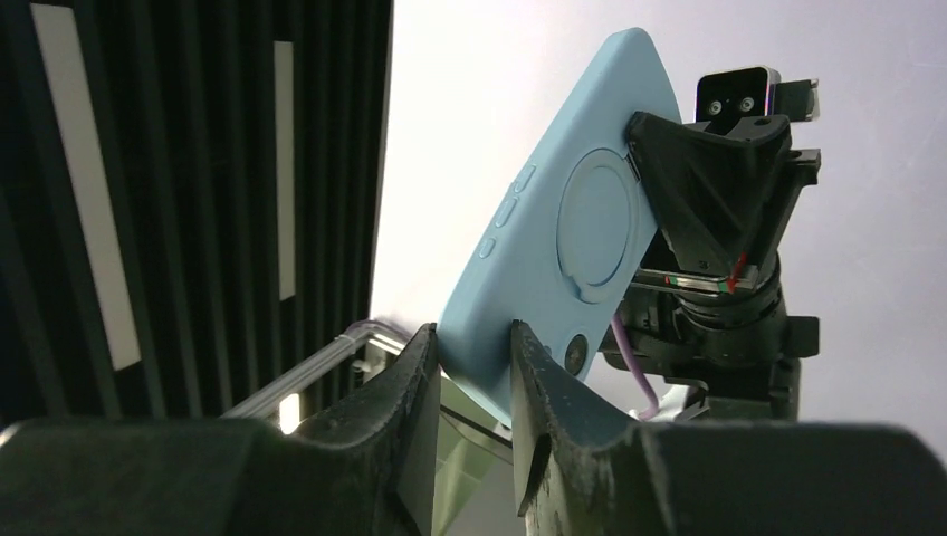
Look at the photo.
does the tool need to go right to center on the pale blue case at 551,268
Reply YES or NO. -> YES
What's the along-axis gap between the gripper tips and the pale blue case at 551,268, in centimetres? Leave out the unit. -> 2.3
